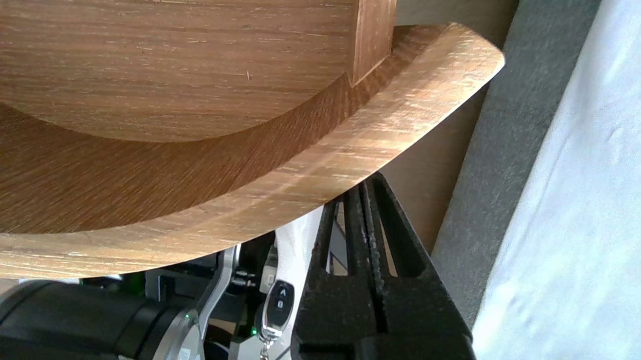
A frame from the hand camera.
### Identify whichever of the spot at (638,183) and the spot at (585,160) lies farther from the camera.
the spot at (585,160)

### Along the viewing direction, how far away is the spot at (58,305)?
0.292 m

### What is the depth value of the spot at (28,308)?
0.287 m

